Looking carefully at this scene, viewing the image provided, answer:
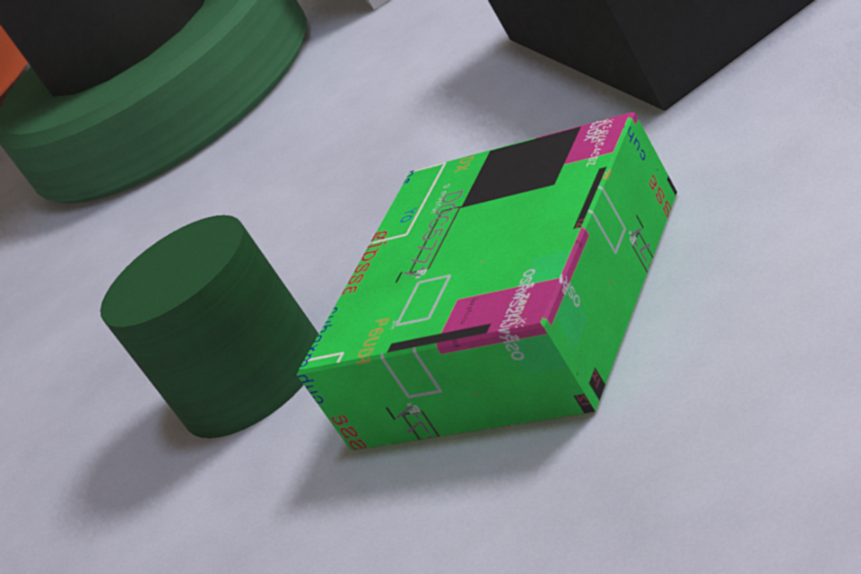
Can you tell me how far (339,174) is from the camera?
573 millimetres

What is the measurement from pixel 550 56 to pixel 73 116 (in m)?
0.198

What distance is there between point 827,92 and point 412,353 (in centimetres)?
14.0

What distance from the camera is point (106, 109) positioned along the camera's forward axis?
641 millimetres

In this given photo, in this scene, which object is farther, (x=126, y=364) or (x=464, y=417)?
(x=126, y=364)

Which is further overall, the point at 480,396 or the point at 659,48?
the point at 659,48

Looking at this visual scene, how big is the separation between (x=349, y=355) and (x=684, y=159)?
0.378 ft

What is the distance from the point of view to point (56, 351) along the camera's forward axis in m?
0.577

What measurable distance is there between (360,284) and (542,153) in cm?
5.9

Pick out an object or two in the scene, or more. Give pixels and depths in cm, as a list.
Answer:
- cylinder (211, 326): 45.5 cm

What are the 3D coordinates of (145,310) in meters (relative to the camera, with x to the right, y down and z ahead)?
(-0.076, 0.006, 0.458)

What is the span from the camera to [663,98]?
0.490 m

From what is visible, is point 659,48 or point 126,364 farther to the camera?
point 126,364

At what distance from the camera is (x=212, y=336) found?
456 mm

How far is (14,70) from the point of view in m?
0.822

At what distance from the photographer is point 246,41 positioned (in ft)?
2.143

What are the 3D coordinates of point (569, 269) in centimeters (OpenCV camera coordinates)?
(3.2, -0.4, 39.7)

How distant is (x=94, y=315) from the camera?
584 mm
